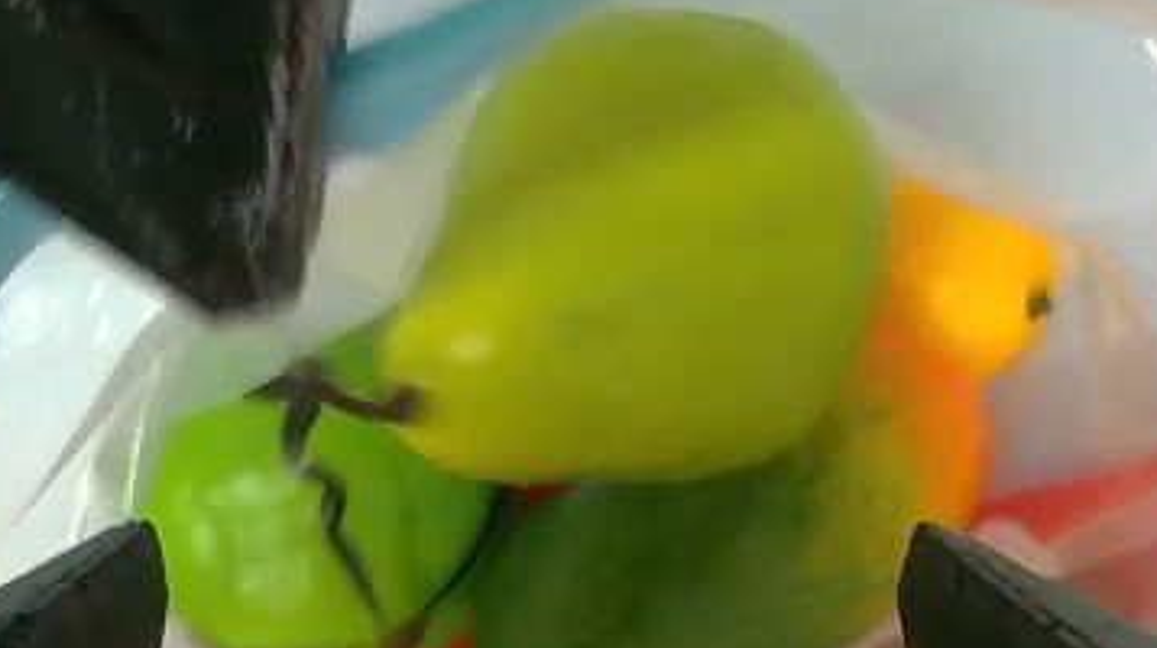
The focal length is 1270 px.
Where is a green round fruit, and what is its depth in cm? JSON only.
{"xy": [257, 578], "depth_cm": 21.7}
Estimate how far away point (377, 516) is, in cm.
21.6
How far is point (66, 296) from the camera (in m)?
0.365
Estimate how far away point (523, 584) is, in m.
0.219
